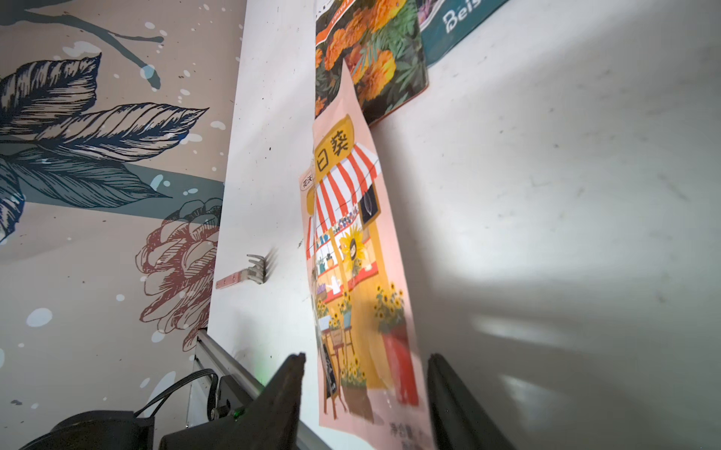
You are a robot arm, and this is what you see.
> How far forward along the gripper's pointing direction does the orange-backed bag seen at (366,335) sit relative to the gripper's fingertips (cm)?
1.4 cm
